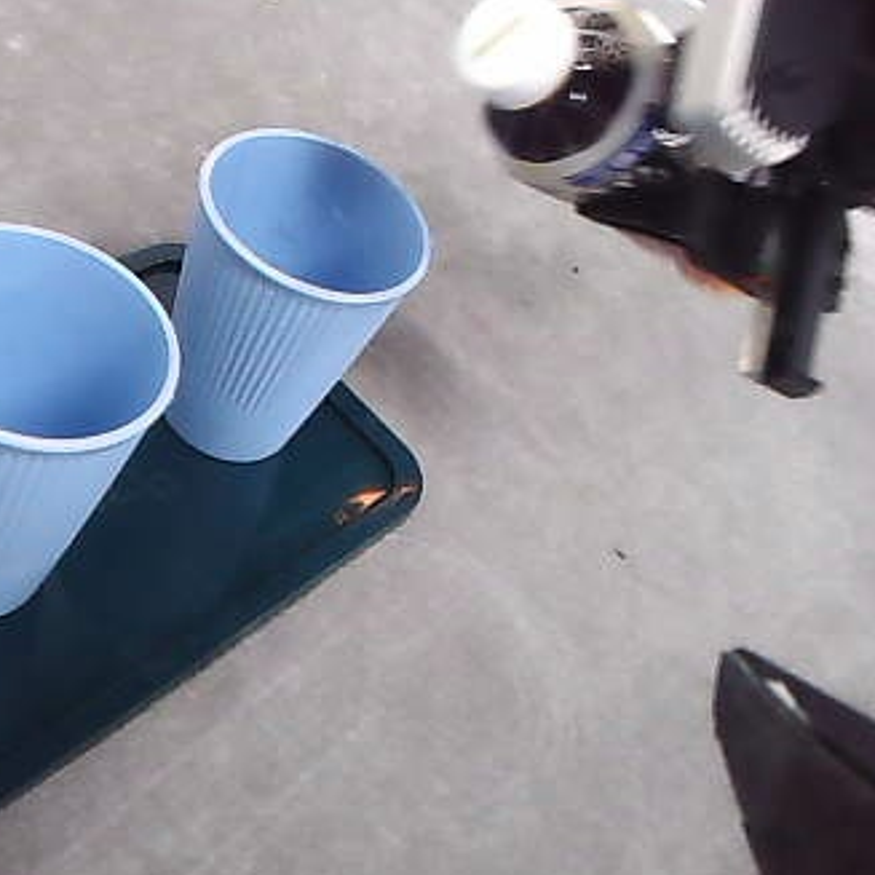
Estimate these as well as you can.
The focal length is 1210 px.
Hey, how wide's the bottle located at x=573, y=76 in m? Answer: 0.055 metres.
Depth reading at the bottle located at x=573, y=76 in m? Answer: 0.351 metres.
